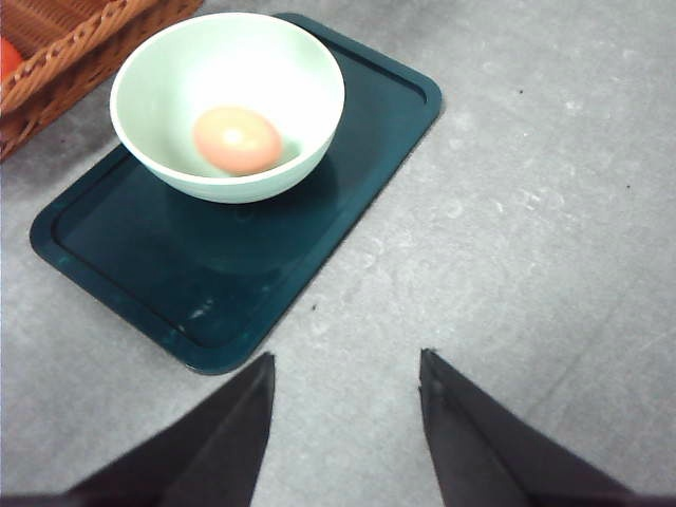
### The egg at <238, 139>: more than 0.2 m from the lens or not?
yes

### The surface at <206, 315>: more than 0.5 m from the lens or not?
no

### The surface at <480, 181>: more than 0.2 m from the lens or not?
yes

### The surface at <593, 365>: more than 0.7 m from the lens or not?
no

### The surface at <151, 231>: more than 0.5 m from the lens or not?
no

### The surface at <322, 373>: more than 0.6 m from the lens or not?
no

